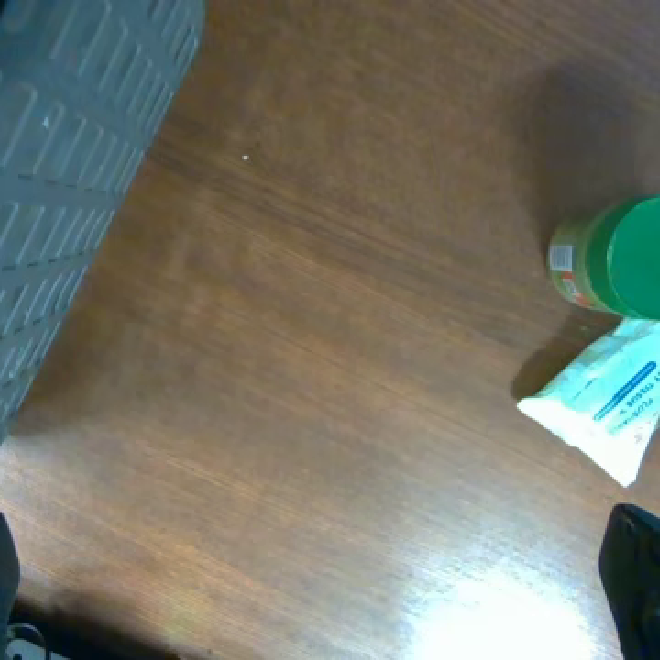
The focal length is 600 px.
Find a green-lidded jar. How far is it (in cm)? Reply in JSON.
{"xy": [638, 259], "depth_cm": 30.4}
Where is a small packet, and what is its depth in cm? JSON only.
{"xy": [635, 374], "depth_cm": 35.7}
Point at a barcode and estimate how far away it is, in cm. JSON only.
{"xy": [561, 250], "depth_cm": 36.0}
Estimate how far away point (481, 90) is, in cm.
37.7
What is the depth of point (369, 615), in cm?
41.9
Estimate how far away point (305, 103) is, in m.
0.379
